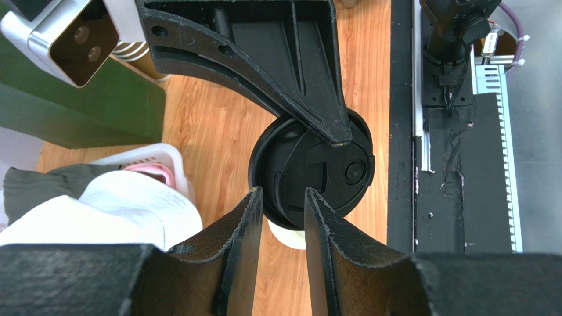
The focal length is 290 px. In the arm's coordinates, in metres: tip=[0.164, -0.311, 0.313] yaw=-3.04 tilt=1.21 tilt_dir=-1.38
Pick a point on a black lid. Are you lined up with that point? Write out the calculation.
Black lid: pixel (297, 163)
Going straight down, the gripper lands at: (292, 203)
Offset right in the picture ≈ 0.005 m
Offset up in the picture ≈ 0.022 m
Picture right, in the arm's axes = (cos(yaw), sin(yaw)) = (cos(-3.04), sin(-3.04)) = (-0.995, -0.101)
Picture up, in the arm's axes = (-sin(yaw), cos(yaw)) = (0.101, -0.995)
Move = offset right × picture right + offset up × picture up = 0.005 × (-0.995, -0.101) + 0.022 × (0.101, -0.995) = (-0.003, -0.022) m
New position = tip + move = (0.164, -0.311) + (-0.003, -0.022) = (0.161, -0.333) m
Length of the move = √((-0.003)² + (-0.022)²) = 0.022 m
Lined up (within 0.02 m)? 0.022 ≥ 0.02, so no
